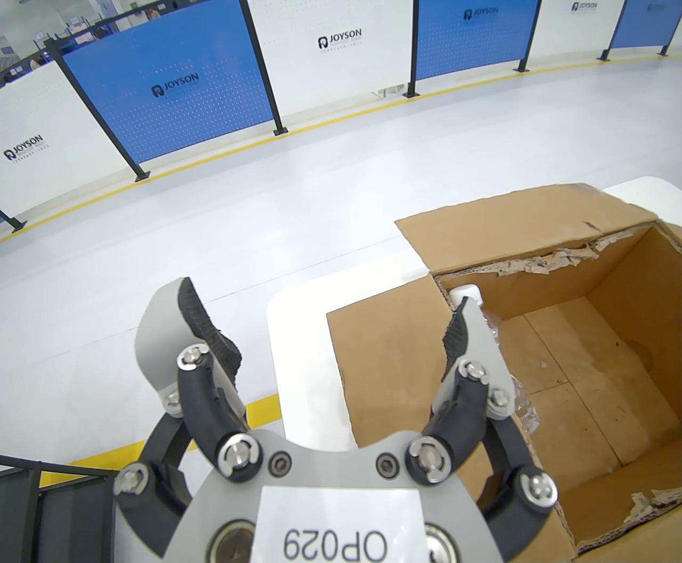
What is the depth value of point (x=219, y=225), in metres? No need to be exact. approximately 1.7 m
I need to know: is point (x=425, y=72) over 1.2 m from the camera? yes
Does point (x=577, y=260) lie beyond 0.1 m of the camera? yes
